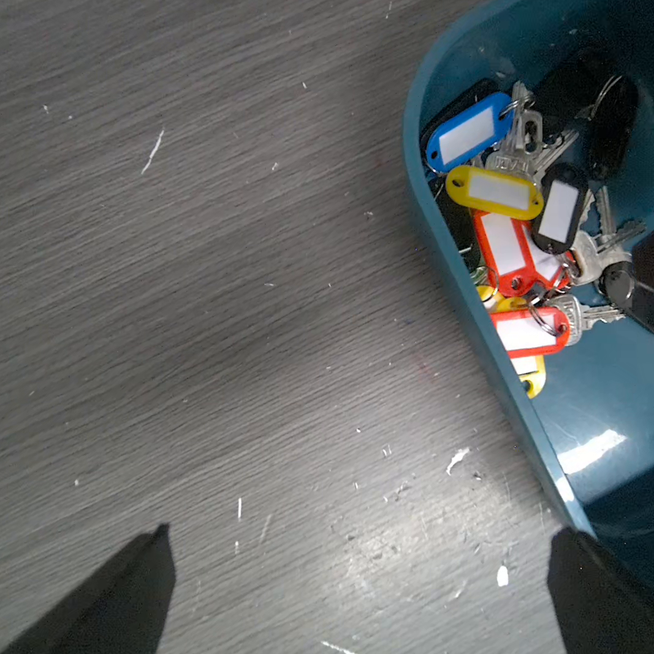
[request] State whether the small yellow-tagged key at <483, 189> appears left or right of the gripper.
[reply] Right
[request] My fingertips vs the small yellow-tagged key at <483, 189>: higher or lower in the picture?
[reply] Lower
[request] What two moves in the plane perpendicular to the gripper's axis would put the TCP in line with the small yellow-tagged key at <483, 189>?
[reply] Right by 6.4 cm, up by 5.4 cm
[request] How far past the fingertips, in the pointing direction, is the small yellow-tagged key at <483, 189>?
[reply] 14.3 cm
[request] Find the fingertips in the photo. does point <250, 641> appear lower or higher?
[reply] Lower
